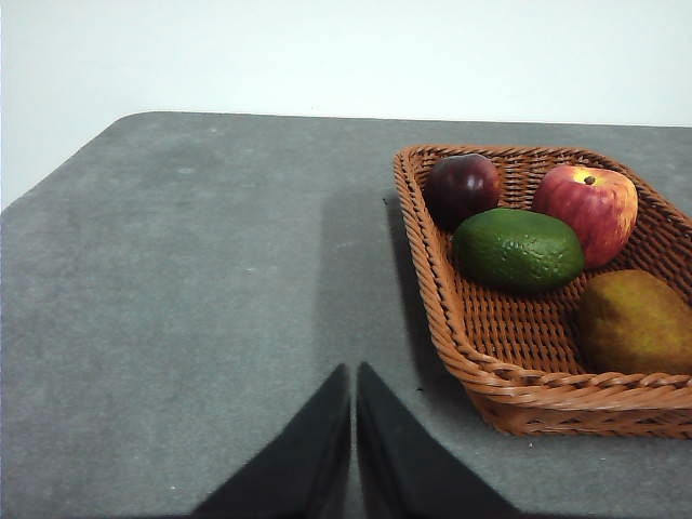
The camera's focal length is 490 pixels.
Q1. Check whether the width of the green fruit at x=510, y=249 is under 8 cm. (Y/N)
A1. Y

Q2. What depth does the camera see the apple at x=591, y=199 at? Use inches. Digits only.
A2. 13.1

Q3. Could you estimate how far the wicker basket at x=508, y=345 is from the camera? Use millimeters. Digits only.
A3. 294

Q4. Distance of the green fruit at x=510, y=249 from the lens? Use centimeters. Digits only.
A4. 31.1

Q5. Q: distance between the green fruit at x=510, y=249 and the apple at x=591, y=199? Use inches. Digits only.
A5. 2.9

